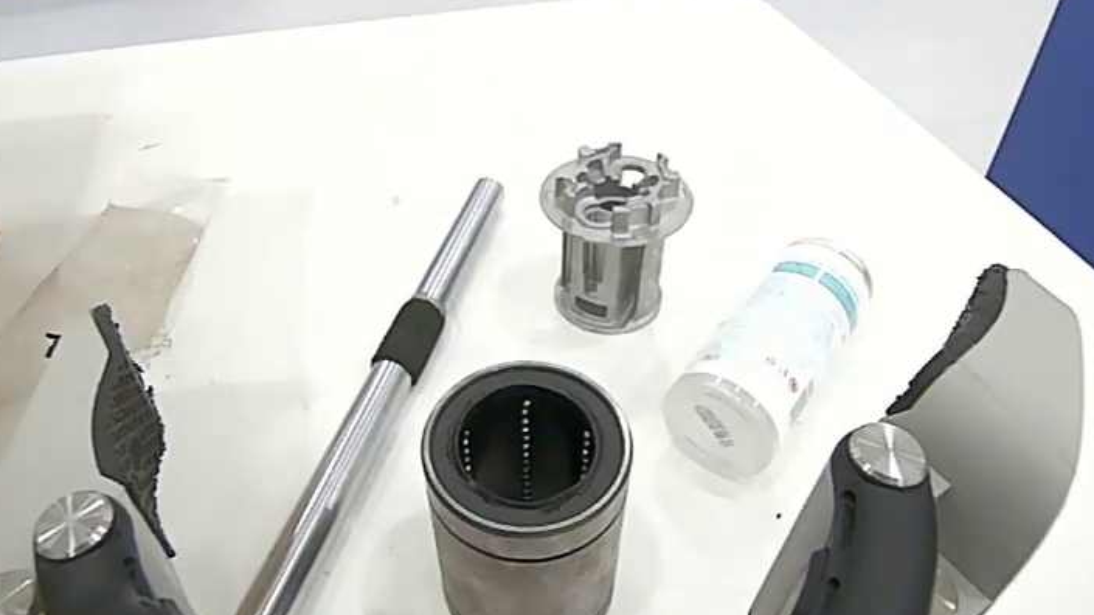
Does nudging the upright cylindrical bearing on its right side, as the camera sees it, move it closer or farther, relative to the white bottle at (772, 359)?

Farther.

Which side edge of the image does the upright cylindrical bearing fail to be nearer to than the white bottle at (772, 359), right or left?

Right.

